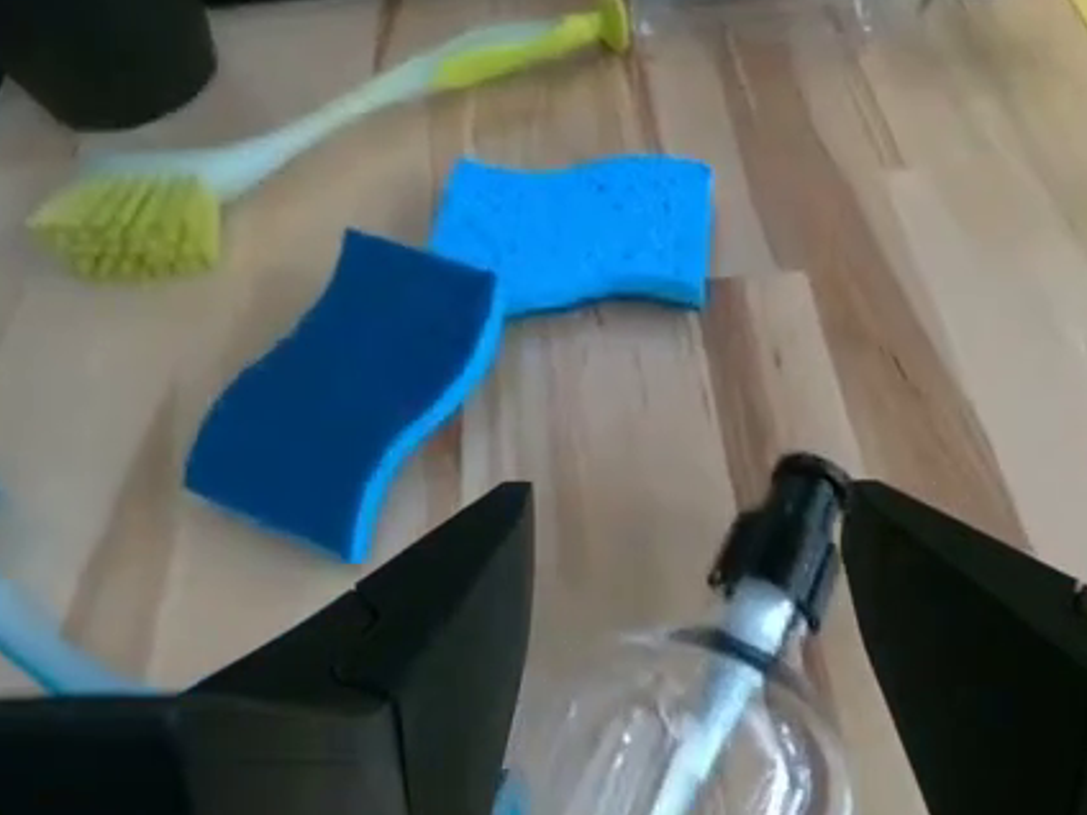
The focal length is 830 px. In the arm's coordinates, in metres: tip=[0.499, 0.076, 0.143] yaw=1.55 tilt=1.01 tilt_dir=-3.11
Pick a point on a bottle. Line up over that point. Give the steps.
Bottle: pixel (685, 741)
Where the gripper would land: (707, 718)
Offset right in the image ≈ -0.005 m
Offset up in the image ≈ -0.004 m
Image right, in the arm's axes = (cos(yaw), sin(yaw)) = (cos(1.55), sin(1.55)) = (0.021, 1.000)
Image up, in the arm's axes = (-sin(yaw), cos(yaw)) = (-1.000, 0.021)
Move = offset right * image right + offset up * image up = -0.005 * (0.021, 1.000) + (-0.004) * (-1.000, 0.021) = (0.004, -0.005) m
Target = tip + move = (0.499, 0.076) + (0.004, -0.005) = (0.503, 0.071) m
Distance to move = sqrt(0.004^2 + (-0.005)^2) = 0.006 m
Lined up before moving (within 0.02 m)? 0.006 < 0.02, so yes
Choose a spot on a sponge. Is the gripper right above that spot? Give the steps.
Sponge: pixel (319, 419)
Where the gripper would land: (707, 718)
Offset right in the image ≈ -0.120 m
Offset up in the image ≈ 0.099 m
Image right, in the arm's axes = (cos(yaw), sin(yaw)) = (cos(1.55), sin(1.55)) = (0.021, 1.000)
Image up, in the arm's axes = (-sin(yaw), cos(yaw)) = (-1.000, 0.021)
Move = offset right * image right + offset up * image up = -0.120 * (0.021, 1.000) + 0.099 * (-1.000, 0.021) = (-0.102, -0.118) m
Target = tip + move = (0.499, 0.076) + (-0.102, -0.118) = (0.397, -0.042) m
Distance to move = sqrt((-0.102)^2 + (-0.118)^2) = 0.156 m
Lined up (within 0.02 m)? 0.156 >= 0.02, so no
